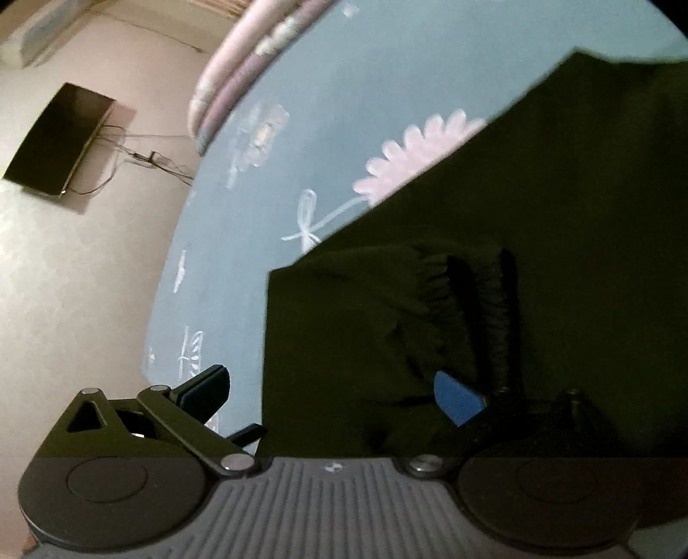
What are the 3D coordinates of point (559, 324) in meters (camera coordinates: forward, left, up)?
(0.129, -0.111, -0.013)

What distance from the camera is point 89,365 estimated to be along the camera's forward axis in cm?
124.9

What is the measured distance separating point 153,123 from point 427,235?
2.103 metres

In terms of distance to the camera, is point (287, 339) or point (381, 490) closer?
point (381, 490)

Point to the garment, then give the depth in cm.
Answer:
(538, 224), 14.7 cm

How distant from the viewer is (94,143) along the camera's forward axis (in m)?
1.305

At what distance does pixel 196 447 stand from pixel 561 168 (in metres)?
0.208

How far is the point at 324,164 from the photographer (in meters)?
0.364

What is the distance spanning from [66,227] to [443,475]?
1.879m

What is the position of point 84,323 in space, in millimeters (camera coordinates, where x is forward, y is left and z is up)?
(1254, 1269, -129)

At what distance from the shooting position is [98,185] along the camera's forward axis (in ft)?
4.384

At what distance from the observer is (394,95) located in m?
0.297

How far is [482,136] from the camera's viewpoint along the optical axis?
0.596 ft

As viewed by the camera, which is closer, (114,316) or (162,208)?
(114,316)

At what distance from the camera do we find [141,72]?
1.494 meters

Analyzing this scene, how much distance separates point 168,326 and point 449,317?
817 mm

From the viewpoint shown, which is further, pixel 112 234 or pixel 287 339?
pixel 112 234

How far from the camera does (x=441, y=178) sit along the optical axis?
0.206m
